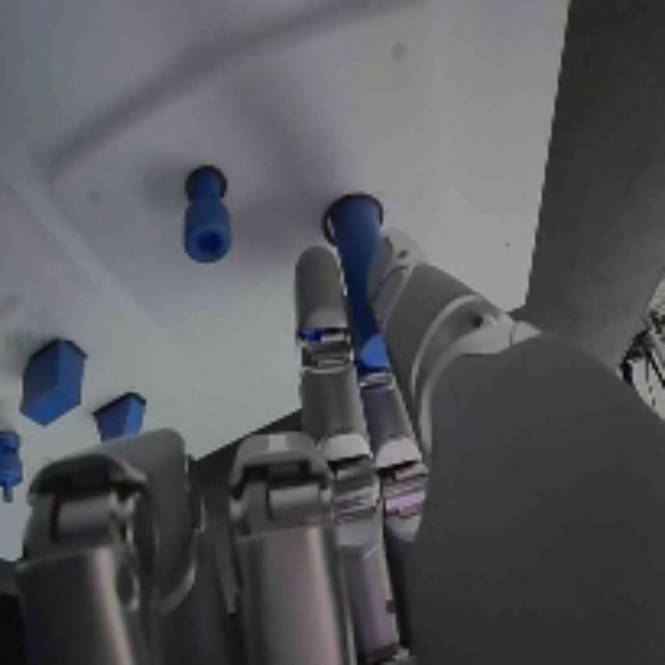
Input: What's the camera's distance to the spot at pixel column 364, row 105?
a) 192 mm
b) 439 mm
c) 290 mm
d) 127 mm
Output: d
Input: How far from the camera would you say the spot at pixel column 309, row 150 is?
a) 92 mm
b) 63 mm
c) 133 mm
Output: c
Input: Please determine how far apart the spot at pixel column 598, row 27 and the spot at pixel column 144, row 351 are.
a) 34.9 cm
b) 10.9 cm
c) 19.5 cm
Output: c
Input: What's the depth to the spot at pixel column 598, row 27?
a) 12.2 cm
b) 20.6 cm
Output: a
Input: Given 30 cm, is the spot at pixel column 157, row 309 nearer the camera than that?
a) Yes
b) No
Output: a
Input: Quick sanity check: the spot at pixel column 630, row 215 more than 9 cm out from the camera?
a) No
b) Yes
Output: b
